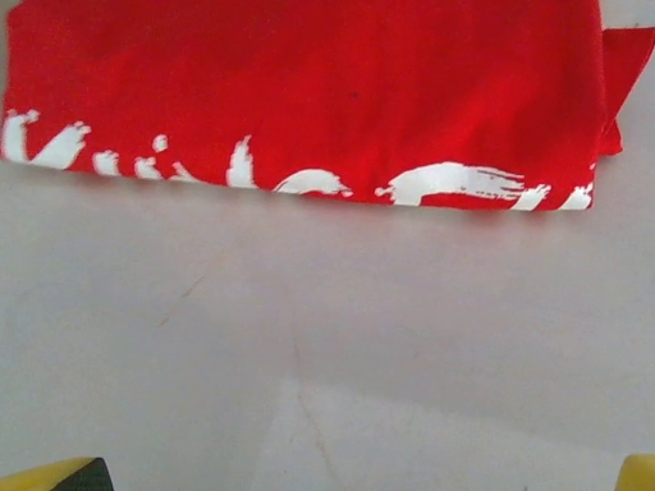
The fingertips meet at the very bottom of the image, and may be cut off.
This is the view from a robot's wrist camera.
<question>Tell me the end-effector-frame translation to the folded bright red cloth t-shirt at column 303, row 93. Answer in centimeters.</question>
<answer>left 2.2 cm, up 5.9 cm and forward 13.6 cm</answer>
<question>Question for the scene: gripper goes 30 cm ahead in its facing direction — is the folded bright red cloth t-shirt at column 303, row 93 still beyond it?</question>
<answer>no</answer>
